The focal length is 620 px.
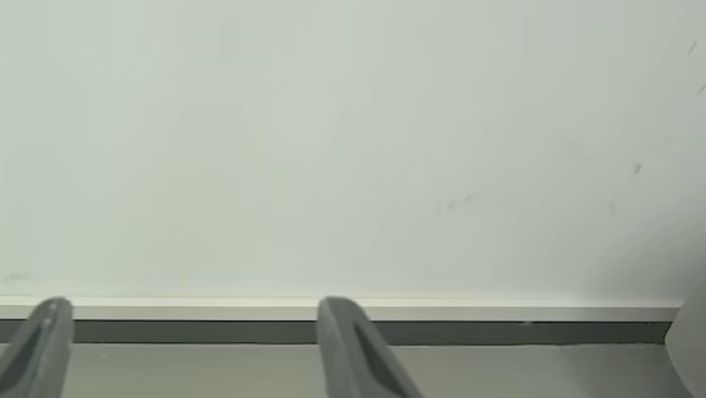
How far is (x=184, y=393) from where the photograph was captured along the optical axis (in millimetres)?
648

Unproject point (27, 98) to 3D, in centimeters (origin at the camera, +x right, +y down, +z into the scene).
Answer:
(-29.9, -9.9, 54.1)

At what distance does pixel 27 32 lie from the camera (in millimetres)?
517

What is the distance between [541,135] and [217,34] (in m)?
0.344

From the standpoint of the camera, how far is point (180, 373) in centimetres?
67.1

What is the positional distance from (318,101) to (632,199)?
379 mm

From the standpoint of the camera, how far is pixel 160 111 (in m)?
0.582

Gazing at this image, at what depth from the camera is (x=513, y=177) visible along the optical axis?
719 mm

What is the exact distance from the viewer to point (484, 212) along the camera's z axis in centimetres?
73.3

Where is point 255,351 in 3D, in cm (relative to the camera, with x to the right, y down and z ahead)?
(-11.3, 18.3, 73.1)

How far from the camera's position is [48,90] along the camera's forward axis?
0.544 m

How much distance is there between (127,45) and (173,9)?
5.1 centimetres

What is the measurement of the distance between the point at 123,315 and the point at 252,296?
15.1 cm

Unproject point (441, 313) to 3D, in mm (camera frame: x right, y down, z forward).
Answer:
(103, 137, 771)

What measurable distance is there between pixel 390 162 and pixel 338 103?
87mm

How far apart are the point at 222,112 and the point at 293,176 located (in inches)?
3.99

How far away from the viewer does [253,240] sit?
0.674 metres

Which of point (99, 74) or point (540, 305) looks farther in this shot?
point (540, 305)

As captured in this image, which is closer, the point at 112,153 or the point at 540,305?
the point at 112,153

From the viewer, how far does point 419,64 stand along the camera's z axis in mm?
631

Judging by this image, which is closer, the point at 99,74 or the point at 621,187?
the point at 99,74
